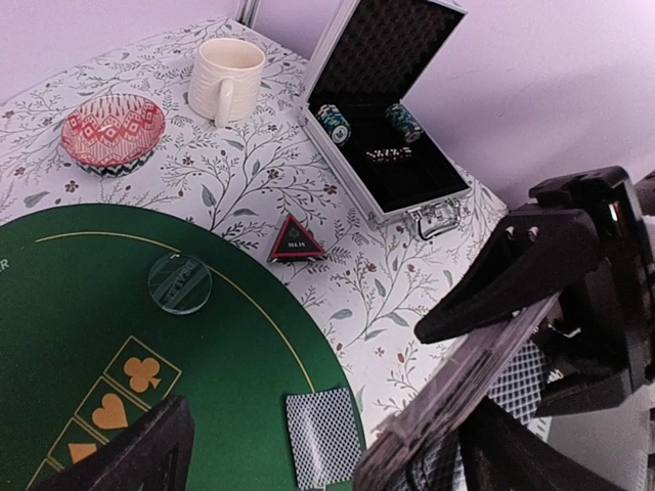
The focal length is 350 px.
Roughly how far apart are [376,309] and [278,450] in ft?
0.589

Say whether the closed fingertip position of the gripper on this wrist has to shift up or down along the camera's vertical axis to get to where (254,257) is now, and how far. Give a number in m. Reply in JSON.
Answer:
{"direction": "up", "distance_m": 0.035}

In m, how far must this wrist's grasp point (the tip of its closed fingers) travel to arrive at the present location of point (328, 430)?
0.216

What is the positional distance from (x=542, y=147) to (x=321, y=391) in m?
0.569

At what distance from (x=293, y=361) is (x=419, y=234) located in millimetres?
240

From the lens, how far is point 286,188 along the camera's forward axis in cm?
41.6

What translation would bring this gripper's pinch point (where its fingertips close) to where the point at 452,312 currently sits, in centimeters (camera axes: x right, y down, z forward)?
(4.8, -2.5, 3.0)

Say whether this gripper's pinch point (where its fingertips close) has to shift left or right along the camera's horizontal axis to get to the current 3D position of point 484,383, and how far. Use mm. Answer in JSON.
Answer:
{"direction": "right", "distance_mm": 44}

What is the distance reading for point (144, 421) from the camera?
0.073 metres

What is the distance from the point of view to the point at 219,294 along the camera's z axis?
314mm

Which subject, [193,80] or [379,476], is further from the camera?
[193,80]

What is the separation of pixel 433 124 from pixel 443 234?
282 mm

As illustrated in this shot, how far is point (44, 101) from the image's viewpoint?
35.4cm

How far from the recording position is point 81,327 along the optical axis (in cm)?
24.7

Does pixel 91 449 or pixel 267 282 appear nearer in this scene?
pixel 91 449

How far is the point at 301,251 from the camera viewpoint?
36.6 cm

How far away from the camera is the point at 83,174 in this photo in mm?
325

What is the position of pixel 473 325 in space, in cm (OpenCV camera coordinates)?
(5.4, 3.1, 11.6)

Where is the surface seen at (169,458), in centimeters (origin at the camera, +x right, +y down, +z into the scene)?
(-4.4, 6.2, 7.9)

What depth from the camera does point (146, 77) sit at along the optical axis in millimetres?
445

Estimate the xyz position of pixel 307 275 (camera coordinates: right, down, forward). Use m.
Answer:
(-0.018, 0.036, 0.361)

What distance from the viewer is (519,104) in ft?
1.721

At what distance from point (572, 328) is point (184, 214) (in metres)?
0.350

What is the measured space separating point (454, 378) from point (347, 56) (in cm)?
45.5

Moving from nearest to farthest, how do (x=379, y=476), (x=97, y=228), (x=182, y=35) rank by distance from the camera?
(x=379, y=476) → (x=97, y=228) → (x=182, y=35)

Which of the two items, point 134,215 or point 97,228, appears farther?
point 134,215

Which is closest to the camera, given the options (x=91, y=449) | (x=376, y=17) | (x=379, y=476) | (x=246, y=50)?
(x=379, y=476)
